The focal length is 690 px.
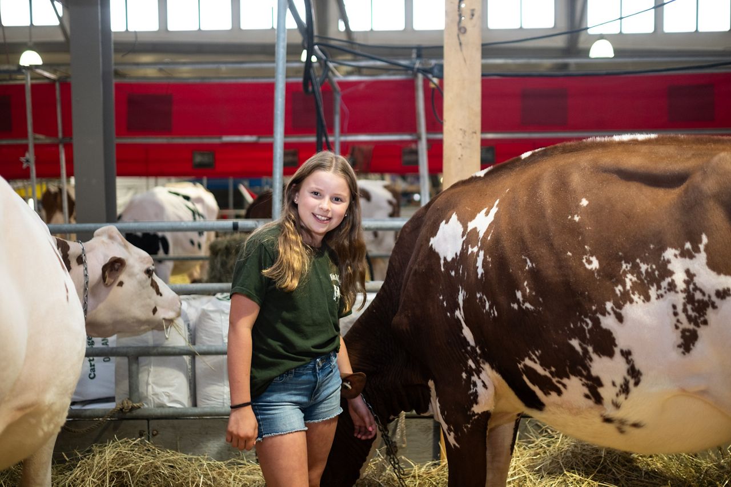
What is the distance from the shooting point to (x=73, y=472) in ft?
11.5

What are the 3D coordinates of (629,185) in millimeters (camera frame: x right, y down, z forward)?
(822, -182, 2146)

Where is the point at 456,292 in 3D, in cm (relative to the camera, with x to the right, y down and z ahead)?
(33, 18, 254)

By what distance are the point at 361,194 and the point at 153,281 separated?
5742 mm

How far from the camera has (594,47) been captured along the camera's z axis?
9.95 metres

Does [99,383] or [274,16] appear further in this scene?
[274,16]

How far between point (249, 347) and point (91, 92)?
2.77 m

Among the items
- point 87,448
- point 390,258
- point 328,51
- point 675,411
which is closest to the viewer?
point 675,411

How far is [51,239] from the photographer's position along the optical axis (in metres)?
2.49

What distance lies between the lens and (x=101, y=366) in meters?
4.14

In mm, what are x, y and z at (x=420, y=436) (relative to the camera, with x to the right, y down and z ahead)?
(310, 1099, 3916)

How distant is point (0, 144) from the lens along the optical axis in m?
7.77

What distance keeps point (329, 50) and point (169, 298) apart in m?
11.1

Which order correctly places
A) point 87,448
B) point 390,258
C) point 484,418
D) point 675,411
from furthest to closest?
point 87,448
point 390,258
point 484,418
point 675,411

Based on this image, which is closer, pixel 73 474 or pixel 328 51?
pixel 73 474

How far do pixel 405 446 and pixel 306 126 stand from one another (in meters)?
4.86

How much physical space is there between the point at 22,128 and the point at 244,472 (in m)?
6.05

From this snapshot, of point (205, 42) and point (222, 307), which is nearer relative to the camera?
point (222, 307)

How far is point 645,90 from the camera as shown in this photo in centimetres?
779

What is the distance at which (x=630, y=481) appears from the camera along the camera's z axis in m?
3.46

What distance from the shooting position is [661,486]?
3385 millimetres

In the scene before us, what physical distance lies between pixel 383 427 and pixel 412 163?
5.10m

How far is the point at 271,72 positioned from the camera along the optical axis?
14.8 m
